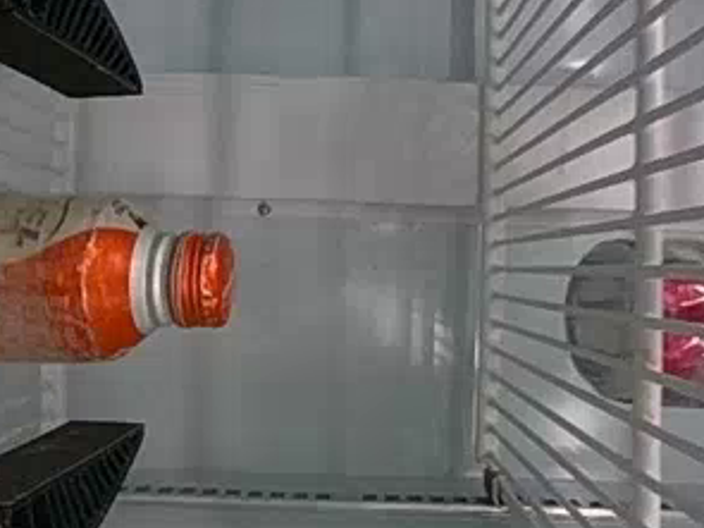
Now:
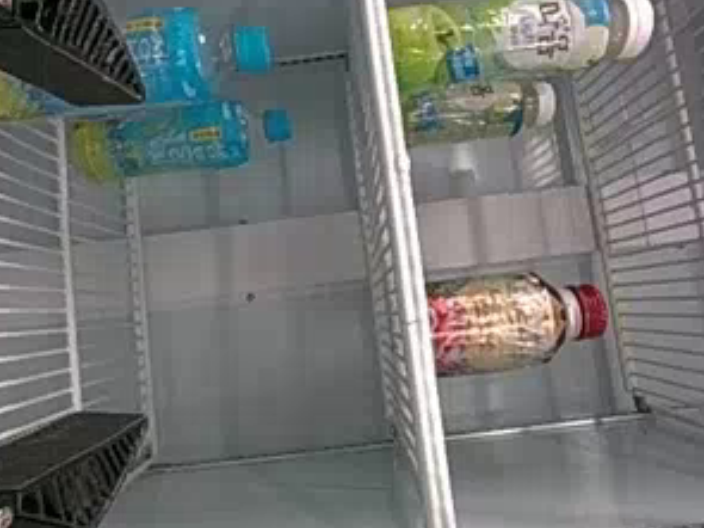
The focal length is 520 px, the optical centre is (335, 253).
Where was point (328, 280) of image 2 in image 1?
[405, 198]
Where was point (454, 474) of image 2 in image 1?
out of view
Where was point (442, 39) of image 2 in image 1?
out of view
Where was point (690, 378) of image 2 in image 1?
out of view
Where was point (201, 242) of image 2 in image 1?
[186, 95]
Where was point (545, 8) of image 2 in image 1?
out of view
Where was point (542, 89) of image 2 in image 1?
out of view
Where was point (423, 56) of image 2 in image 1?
out of view
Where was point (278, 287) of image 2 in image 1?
[314, 198]
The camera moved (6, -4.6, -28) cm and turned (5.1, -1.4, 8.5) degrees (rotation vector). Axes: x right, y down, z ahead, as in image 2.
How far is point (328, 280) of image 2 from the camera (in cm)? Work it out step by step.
In image 1: (405, 198)
Lens distortion: small
Corrected for the turn = (405, 198) rotated by (-5.1, 1.4, -8.5) degrees = (412, 234)
Shift in x = 412 - 328 = 84 px
Pixels from centre = 412 - 335 = 77 px
Depth = (focal length * move right - pixels from centre * move ahead) / shift = (520 * 6 - 77 * (-28)) / 84 = (3120 - (-2156)) / 84 = 5276 / 84 = 62.8 cm
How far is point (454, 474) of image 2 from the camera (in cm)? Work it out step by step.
In image 1: out of view, so can't triangulate
Depth ≈ 46.8 cm
